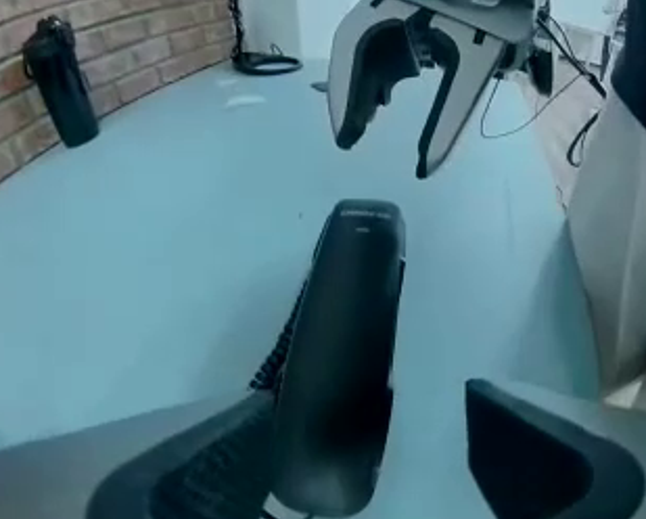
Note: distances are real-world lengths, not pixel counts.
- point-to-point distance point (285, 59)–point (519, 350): 822 mm.
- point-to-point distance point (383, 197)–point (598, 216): 202 mm.
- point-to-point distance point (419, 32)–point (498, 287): 199 mm.
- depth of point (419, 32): 173 mm.
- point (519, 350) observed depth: 187 mm.
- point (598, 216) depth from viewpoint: 192 mm.
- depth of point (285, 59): 724 mm.
